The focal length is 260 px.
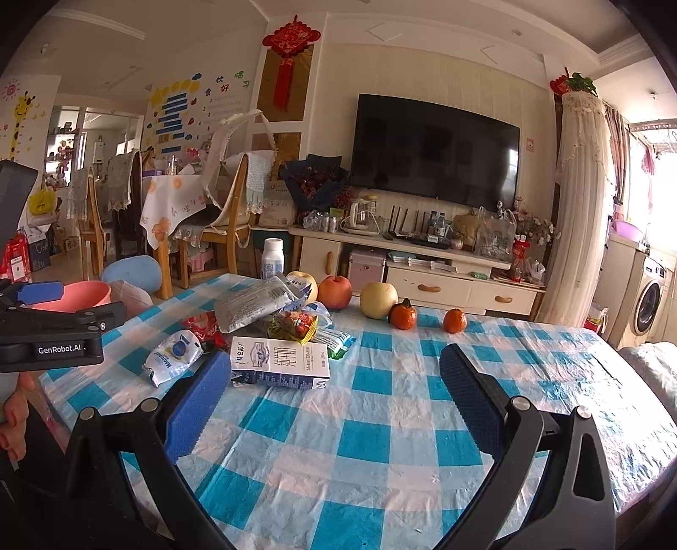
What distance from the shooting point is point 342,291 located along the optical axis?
1.796 feet

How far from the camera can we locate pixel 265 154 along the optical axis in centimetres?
176.0

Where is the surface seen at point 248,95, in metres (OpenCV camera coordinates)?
(-0.722, -1.511, 1.702)

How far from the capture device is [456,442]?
23.4cm

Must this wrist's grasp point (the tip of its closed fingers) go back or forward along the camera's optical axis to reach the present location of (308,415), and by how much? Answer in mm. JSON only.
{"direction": "forward", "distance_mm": 143}

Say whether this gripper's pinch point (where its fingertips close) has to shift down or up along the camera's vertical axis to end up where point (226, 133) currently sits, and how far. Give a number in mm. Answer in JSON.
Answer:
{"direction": "up", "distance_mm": 839}

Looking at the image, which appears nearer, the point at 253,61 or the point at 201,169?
the point at 201,169

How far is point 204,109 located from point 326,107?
1.175 metres

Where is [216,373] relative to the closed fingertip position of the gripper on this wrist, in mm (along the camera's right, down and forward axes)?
(-50, 3, -36)

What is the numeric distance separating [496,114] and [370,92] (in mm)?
983

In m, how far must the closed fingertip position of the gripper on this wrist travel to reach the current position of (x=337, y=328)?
0.365

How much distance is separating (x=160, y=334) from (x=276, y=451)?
0.970ft

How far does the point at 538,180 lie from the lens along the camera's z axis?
142.3 centimetres

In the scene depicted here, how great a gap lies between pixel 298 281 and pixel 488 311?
1.547 metres

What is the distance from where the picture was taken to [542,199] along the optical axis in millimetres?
1450

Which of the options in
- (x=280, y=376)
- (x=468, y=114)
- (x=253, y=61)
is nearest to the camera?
(x=280, y=376)

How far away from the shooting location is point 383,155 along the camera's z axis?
1.614 meters

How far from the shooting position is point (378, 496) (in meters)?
0.173

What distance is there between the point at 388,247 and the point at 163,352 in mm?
1400

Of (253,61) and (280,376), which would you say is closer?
(280,376)

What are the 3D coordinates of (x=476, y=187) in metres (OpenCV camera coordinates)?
(0.993, -0.620, 1.546)

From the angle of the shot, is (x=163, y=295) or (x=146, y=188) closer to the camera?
(x=146, y=188)

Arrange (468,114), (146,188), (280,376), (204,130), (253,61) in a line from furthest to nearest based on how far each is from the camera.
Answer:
1. (204,130)
2. (253,61)
3. (468,114)
4. (146,188)
5. (280,376)

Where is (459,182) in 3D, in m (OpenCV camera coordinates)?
(0.866, -0.646, 1.567)

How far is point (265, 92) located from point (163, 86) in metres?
1.457

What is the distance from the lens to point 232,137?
1.785 metres

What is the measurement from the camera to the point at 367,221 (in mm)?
1638
